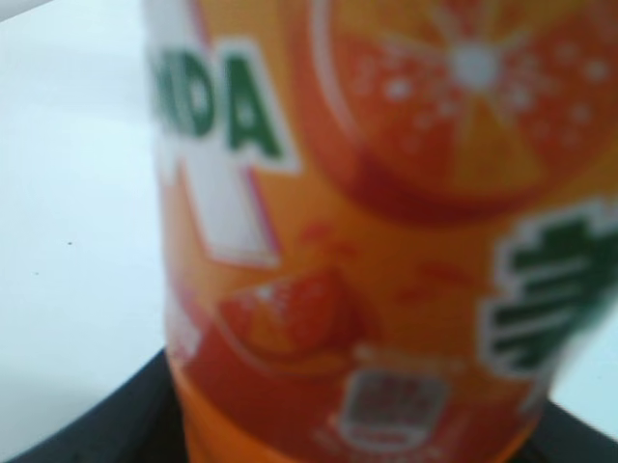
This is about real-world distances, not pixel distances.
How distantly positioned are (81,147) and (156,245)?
0.112 meters

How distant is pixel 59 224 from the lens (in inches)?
9.72

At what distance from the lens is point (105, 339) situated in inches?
7.66

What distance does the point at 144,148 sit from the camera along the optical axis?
1.019ft

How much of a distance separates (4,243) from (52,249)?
0.077ft

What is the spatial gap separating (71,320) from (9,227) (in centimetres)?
7.6

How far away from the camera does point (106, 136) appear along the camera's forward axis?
12.56 inches

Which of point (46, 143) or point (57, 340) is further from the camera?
point (46, 143)

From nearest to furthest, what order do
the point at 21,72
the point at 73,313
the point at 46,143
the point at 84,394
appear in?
1. the point at 84,394
2. the point at 73,313
3. the point at 46,143
4. the point at 21,72

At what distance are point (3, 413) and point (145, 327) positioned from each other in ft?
0.182

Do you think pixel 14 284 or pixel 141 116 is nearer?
pixel 14 284

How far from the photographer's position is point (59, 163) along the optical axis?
0.950ft

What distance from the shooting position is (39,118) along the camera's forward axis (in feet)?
1.077

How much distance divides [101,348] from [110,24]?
15.57 inches

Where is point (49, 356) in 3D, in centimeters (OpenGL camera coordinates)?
(-10.1, -5.5, -18.7)

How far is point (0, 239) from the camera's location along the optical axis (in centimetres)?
23.4

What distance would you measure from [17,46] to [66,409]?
368 mm

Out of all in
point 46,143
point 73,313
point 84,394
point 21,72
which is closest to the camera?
point 84,394

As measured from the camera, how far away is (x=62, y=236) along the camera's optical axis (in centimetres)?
23.9

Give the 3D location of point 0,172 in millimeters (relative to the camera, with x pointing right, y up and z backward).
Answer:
(-178, 25, -277)

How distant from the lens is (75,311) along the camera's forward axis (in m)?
0.205

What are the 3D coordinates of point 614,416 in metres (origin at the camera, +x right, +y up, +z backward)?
(0.122, -0.080, -0.191)

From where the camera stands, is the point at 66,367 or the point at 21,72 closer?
the point at 66,367
